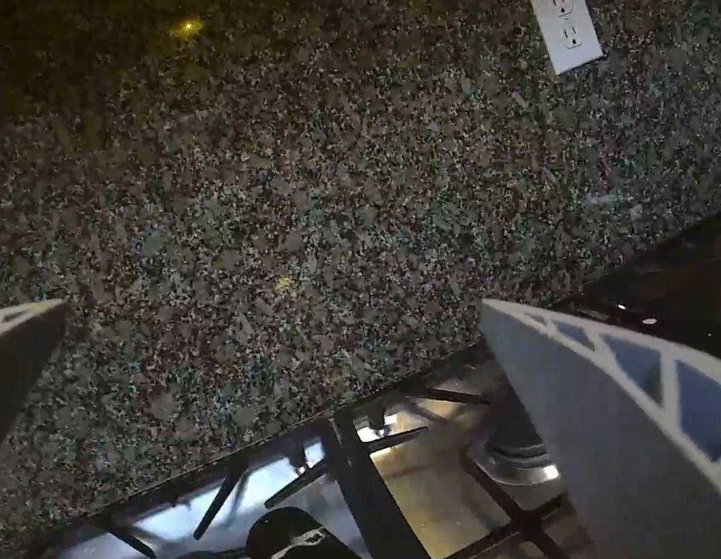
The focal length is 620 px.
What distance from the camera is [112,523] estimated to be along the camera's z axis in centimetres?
56.8

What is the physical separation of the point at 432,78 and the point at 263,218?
238 mm

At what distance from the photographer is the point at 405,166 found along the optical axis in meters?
0.67

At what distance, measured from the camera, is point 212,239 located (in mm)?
619

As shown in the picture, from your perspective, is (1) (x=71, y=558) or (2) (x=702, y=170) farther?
(2) (x=702, y=170)

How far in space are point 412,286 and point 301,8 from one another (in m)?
0.32

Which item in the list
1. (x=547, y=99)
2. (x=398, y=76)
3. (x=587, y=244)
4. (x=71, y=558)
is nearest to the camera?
(x=71, y=558)

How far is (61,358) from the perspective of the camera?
0.60 metres

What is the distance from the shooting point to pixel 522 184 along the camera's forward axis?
28.01 inches

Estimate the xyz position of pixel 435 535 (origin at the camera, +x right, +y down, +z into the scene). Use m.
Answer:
(0.053, 0.178, 0.454)

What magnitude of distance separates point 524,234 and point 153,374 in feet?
1.43

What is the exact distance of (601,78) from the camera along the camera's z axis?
28.20 inches

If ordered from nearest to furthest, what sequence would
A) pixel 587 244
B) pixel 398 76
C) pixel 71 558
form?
pixel 71 558 < pixel 398 76 < pixel 587 244

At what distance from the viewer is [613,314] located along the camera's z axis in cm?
63.0

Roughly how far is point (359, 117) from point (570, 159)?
0.857 ft

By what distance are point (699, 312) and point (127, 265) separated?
53.7 cm

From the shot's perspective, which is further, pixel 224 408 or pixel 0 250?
pixel 224 408

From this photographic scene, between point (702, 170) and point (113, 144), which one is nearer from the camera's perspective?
point (113, 144)

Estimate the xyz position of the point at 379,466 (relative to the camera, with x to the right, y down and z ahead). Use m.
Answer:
(0.017, 0.158, 0.546)

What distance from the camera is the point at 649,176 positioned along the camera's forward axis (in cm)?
76.4

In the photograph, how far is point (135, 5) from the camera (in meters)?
0.54

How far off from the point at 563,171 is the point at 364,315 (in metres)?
0.29

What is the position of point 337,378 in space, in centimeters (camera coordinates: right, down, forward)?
(-2.3, 10.9, 69.2)
